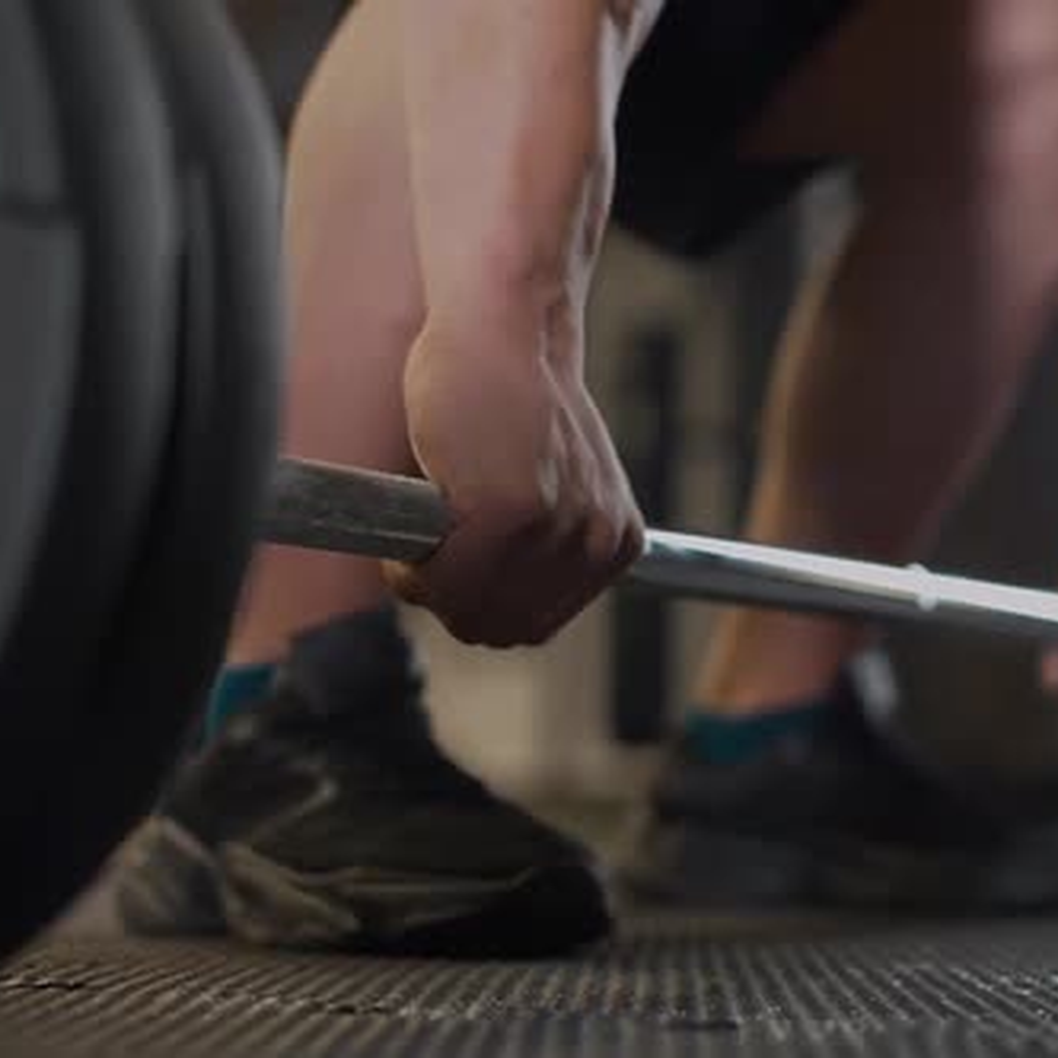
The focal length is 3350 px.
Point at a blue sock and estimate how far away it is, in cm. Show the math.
Location: (747, 731)
Edges: (686, 744), (826, 715)
Size in the image = sqrt((826 - 686)^2 + (744 - 715)^2) = 143 px
Physical size ≈ 10.8 cm
Depth = focal length * physical size / size in the image = 3350 * 10.8 / 143 = 253.0 cm
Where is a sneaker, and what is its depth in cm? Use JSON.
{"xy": [852, 823], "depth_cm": 247.8}
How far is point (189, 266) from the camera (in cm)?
152.5
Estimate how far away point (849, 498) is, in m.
2.542
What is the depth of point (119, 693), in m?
1.517
